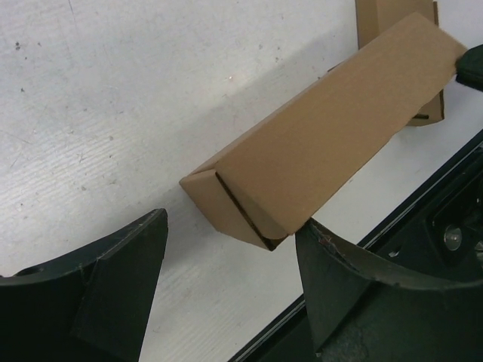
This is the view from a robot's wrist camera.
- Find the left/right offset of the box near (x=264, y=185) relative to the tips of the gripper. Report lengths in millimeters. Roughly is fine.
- 16mm to the right.
